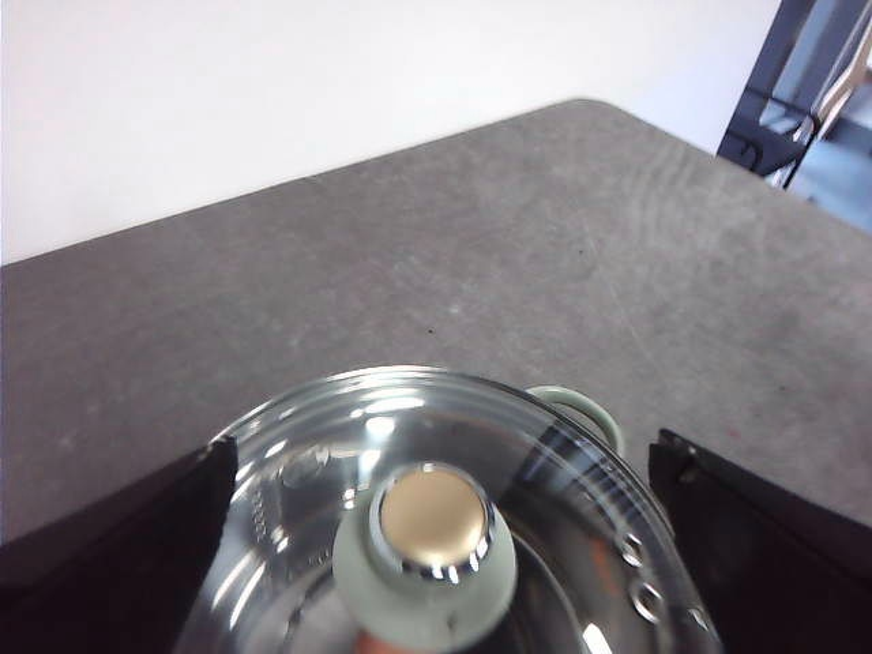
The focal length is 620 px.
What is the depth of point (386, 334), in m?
0.563
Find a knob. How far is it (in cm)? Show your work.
Location: (428, 553)
Opposite edges: (355, 616), (497, 510)
Apparent size = √((497 - 355)² + (616 - 510)²) = 177 px
True size ≈ 6.5 cm
Depth = focal length × true size / apparent size = 620 × 6.5 / 177 = 22.8 cm
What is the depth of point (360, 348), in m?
0.548
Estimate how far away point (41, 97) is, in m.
0.523
